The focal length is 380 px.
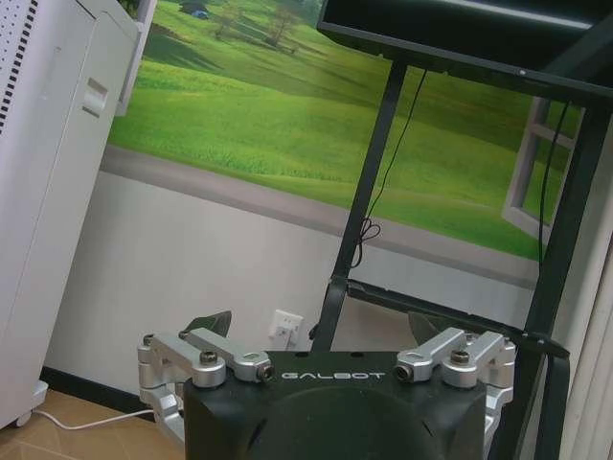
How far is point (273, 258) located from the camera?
1109 mm

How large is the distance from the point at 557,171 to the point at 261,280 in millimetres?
915

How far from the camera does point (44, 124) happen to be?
0.718m

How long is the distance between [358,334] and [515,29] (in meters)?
0.859

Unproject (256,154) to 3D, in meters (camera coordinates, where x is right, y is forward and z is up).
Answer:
(-0.133, 1.113, 0.231)

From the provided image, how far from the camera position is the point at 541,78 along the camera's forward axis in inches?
32.46

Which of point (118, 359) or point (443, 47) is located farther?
point (118, 359)

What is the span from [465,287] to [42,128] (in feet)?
3.614

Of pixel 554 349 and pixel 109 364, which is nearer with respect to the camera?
pixel 554 349

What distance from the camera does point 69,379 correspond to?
113.6 cm

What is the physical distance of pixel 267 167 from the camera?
1111 millimetres

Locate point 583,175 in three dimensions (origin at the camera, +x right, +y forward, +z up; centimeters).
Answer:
(70.1, 91.8, 14.1)

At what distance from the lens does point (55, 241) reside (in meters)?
0.846

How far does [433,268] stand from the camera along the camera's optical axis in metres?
1.085

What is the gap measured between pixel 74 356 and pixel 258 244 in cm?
66.6

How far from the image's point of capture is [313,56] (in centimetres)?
110.6

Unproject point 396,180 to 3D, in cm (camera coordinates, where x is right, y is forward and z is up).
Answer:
(27.7, 109.2, 15.2)

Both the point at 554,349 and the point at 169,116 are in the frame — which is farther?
the point at 169,116

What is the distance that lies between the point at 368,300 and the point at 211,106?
2.421 ft

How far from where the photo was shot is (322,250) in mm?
1101

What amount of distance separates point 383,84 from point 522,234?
0.591m
